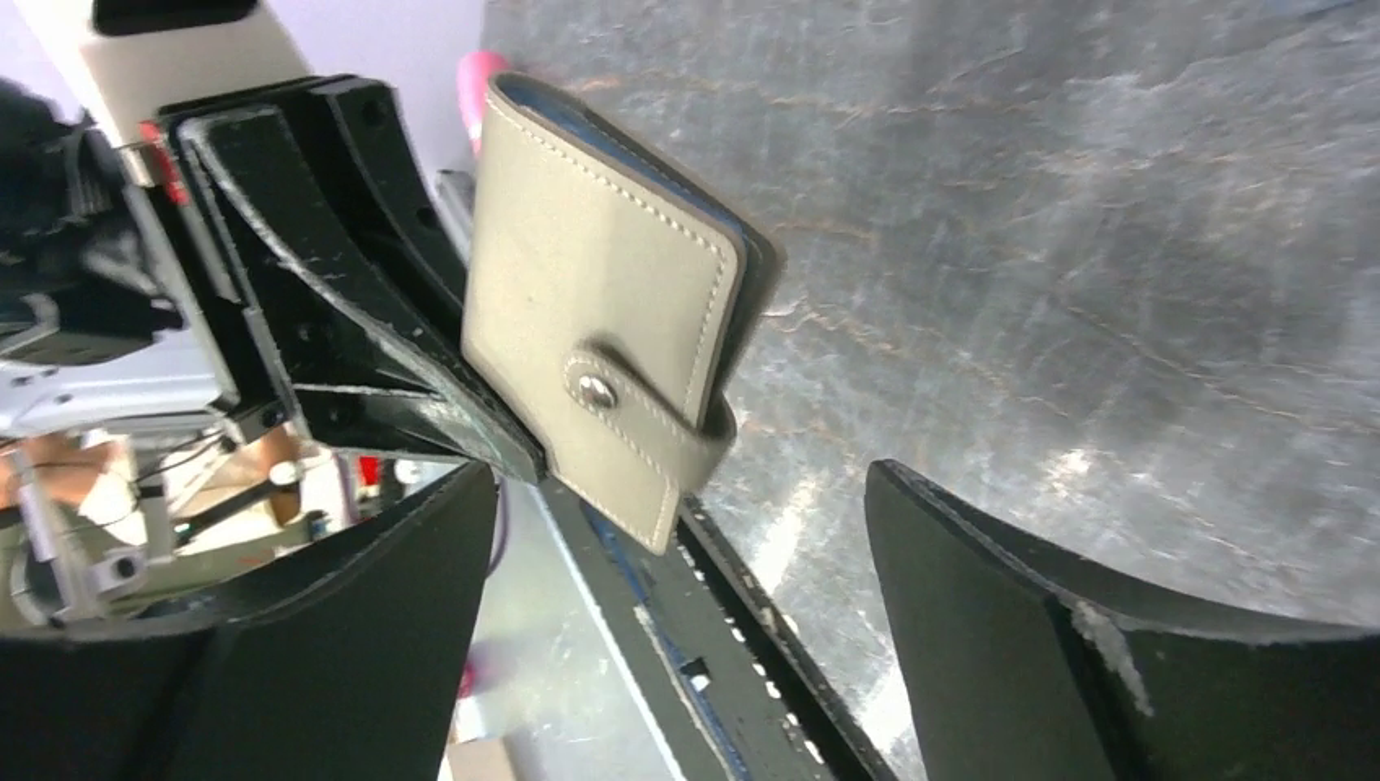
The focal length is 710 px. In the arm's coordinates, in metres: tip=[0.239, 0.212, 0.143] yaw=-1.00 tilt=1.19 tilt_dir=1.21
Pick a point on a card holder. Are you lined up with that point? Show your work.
Card holder: pixel (625, 272)
Where the gripper would land, going straight down: (1036, 434)
Error right in the image: about -0.008 m
Error up in the image: about 0.043 m
Image right, in the arm's axes = (cos(yaw), sin(yaw)) = (cos(-1.00), sin(-1.00)) = (0.540, -0.841)
Image up, in the arm's axes = (-sin(yaw), cos(yaw)) = (0.841, 0.540)
Move = error right * image right + error up * image up = -0.008 * (0.540, -0.841) + 0.043 * (0.841, 0.540) = (0.032, 0.030) m
Goal = tip + move = (0.239, 0.212) + (0.032, 0.030) = (0.271, 0.242) m
Length of the move = sqrt(0.032^2 + 0.030^2) = 0.044 m
Lined up (within 0.02 m)? 0.044 >= 0.02, so no
